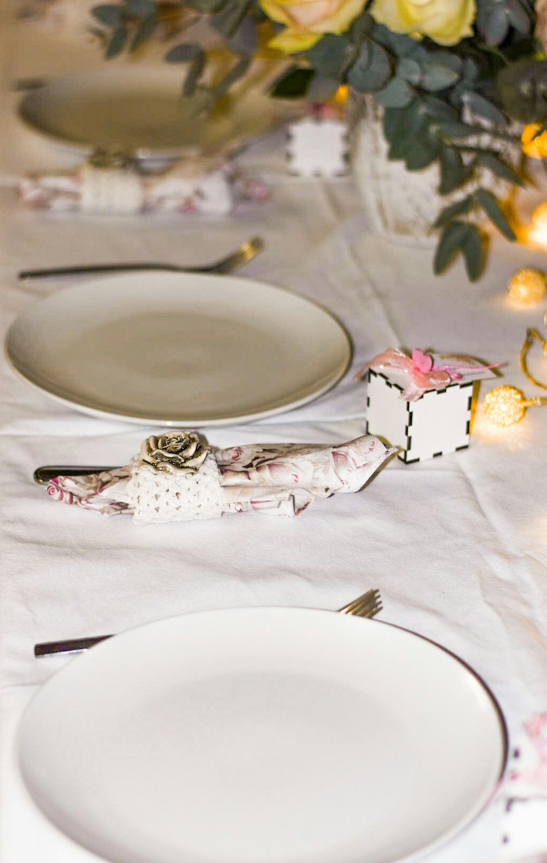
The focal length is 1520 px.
1. Can u tell how long the folded napkin under plate at pixel (223,478) is
Answer in centimetres.
Approximately 22.1 centimetres
2. narrower than 3.1 centimetres, the white favor box at pixel (419,418)?
Nope
3. How long is the white ceramic plate at pixel (179,349) in actual size? Answer in centimetres.
Approximately 26.3 centimetres
4. I'd like the real length of the white lace napkin ring at pixel (176,493), please. Answer in centimetres.
Approximately 5.6 centimetres
5. Could you check which is nearer to the camera, the white favor box at pixel (419,418) or the gold fork at pixel (83,644)?
The gold fork
